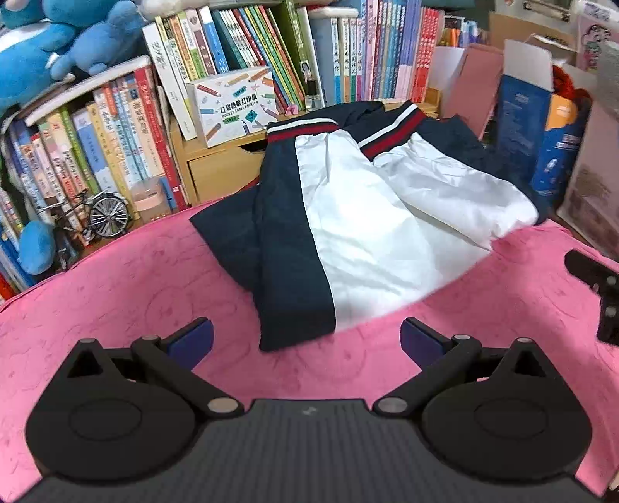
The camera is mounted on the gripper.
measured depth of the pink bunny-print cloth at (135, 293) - 288 mm.
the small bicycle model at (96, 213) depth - 345 mm.
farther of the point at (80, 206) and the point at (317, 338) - The point at (80, 206).
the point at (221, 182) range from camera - 392 mm.
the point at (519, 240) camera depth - 312 mm.
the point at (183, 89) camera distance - 349 mm.
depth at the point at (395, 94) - 476 mm.
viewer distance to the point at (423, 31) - 398 mm.
